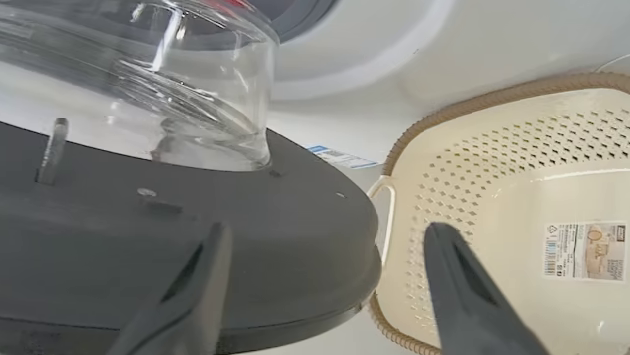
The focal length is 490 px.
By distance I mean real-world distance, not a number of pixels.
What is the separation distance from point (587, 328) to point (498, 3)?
0.313 m

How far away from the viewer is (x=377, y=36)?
0.409m

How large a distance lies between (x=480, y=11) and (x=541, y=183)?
0.877 ft

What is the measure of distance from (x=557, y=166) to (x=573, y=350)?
183 millimetres

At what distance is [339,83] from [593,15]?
23.6cm

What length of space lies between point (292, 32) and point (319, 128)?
204mm

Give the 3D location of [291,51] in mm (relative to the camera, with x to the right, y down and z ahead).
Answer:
(-23, -117, 464)

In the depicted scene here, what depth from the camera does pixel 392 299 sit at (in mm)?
504

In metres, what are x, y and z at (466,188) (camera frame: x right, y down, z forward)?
(0.174, 0.013, 0.568)

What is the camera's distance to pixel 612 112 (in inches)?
15.28

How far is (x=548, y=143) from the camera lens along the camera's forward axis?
18.97 inches

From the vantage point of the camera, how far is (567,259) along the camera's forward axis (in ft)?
1.584

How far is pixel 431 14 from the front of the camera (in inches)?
14.25

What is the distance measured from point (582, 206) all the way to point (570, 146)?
6.4 cm

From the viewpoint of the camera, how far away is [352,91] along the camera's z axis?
1.628 ft

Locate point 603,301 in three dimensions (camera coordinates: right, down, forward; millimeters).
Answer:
(263, 114, 443)

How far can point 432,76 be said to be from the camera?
43.4 cm

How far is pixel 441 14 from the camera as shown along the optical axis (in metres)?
0.352
